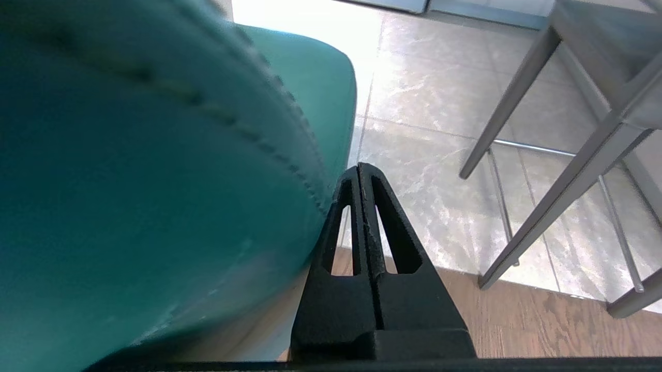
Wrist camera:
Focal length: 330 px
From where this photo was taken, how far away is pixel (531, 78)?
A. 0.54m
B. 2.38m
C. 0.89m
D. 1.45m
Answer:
C.
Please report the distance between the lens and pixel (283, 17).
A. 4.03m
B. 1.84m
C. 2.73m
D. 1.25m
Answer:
B.
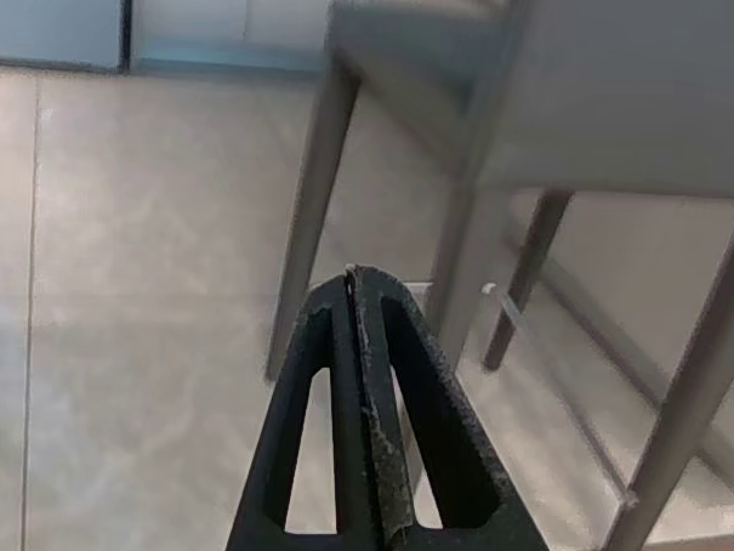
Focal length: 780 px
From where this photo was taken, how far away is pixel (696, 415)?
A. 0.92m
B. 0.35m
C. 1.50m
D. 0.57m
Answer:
A.
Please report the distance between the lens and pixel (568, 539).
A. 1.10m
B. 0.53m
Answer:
A.
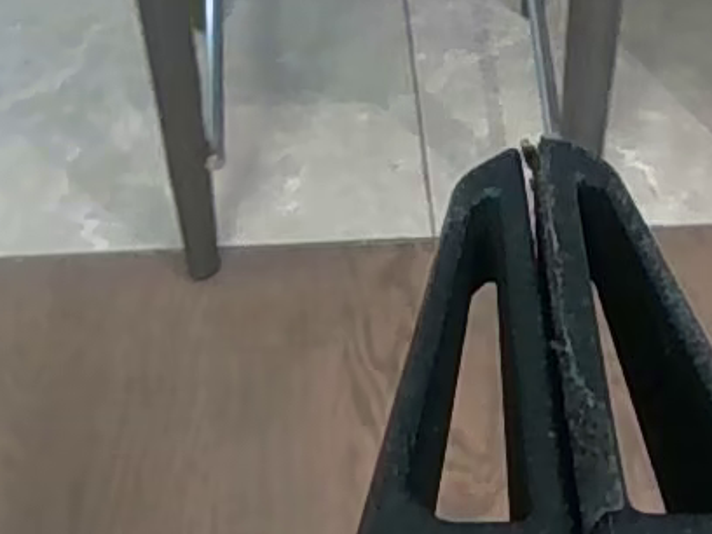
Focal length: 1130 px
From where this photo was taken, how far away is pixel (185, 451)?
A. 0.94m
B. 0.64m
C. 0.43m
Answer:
A.
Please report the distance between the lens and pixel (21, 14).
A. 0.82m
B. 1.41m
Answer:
B.
